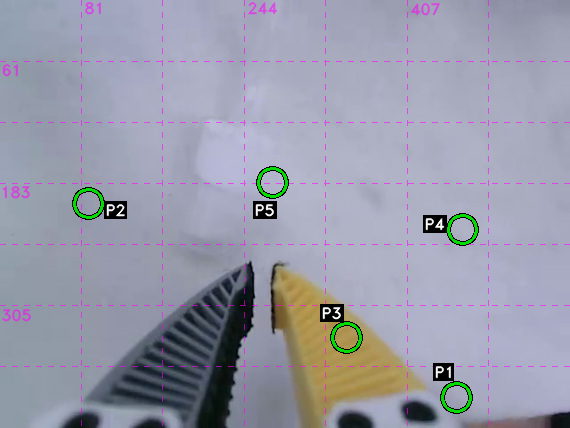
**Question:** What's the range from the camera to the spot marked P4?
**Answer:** 5.7 inches

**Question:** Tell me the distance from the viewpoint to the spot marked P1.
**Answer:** 6.3 inches

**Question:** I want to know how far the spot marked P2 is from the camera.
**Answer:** 6.8 inches

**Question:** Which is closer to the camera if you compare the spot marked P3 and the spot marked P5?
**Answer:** the spot marked P3

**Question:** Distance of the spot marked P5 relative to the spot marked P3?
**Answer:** 2.8 inches

